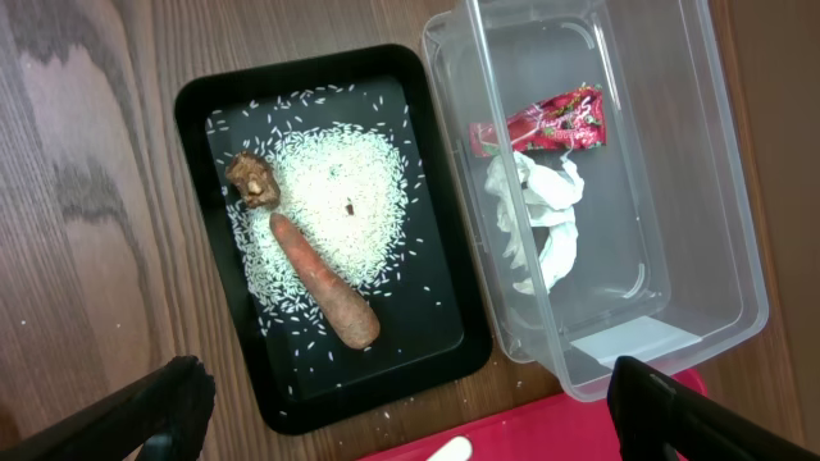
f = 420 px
How long is the black tray from one end to the other? Give it in cm.
27.9 centimeters

Tell me the width of the black tray in the real world. Give it in cm.
19.7 centimeters

Camera-to-black tray range? Give it in cm.
37.2 centimeters

